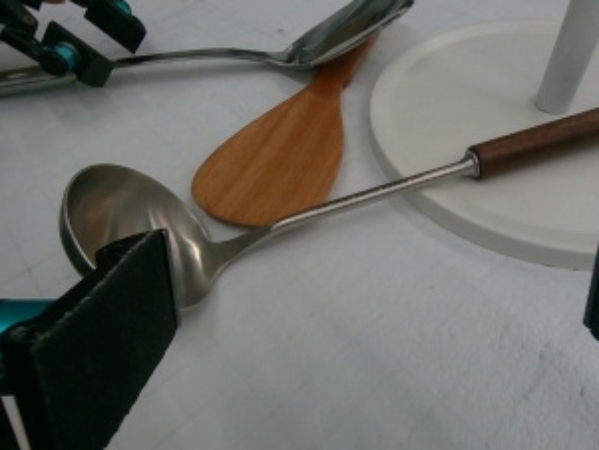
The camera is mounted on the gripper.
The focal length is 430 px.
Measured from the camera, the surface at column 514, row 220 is 7 in away.
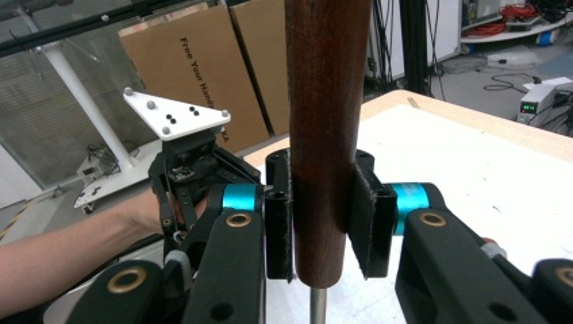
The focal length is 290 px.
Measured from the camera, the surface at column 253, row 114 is 82 in away.
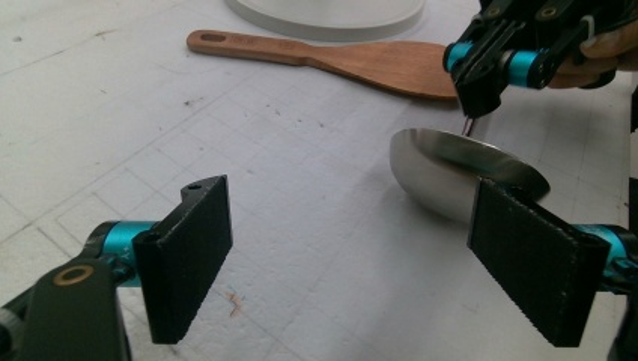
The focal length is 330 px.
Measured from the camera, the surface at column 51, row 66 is 9 in away.
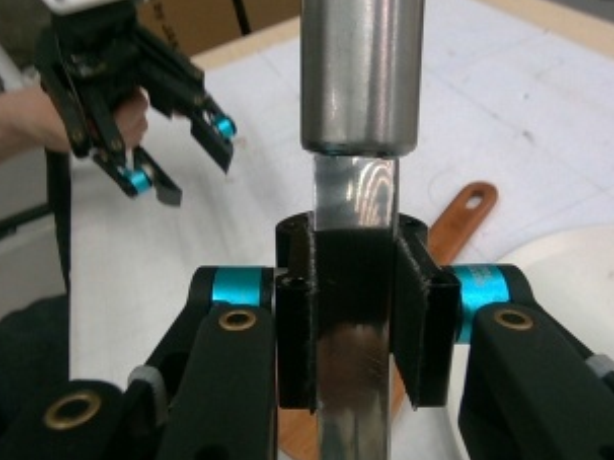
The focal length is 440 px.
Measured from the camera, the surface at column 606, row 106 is 14 in away.
